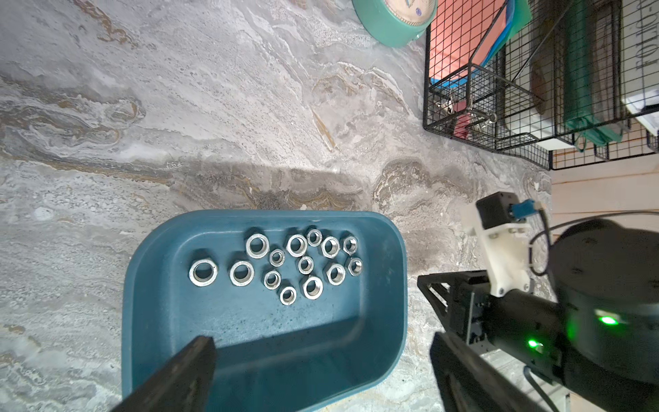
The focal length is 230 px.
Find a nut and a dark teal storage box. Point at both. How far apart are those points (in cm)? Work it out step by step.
Nut: pixel (200, 281), depth ≈ 21.4 cm
Dark teal storage box: pixel (300, 355), depth ≈ 25.6 cm
Gap in the image plane ≈ 12.6 cm
Depth gap = 25.6 - 21.4 = 4.2 cm
Distance = √(gap in the image plane² + depth gap²) = √(12.6² + 4.2²) = 13.3 cm
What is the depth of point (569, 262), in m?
0.14
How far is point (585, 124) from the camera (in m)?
0.35
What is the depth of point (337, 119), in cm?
29.2
